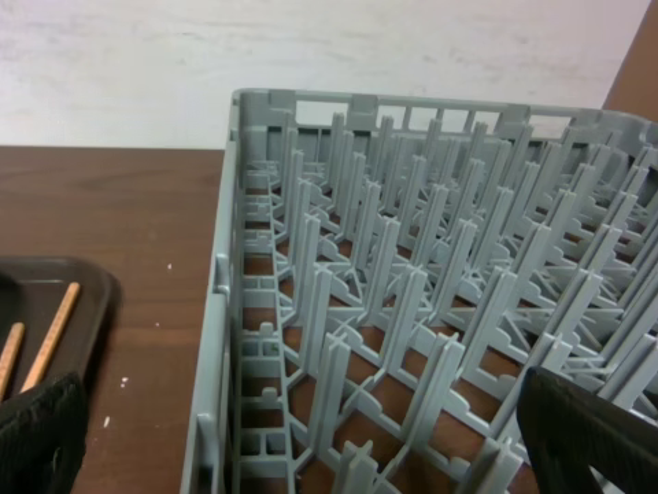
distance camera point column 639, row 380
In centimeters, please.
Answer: 24.9 centimeters from the camera.
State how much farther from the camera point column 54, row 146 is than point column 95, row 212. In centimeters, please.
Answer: About 10.9 centimeters further away.
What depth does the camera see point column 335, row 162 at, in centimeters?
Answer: Roughly 49.0 centimeters.
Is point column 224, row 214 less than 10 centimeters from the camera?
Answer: no
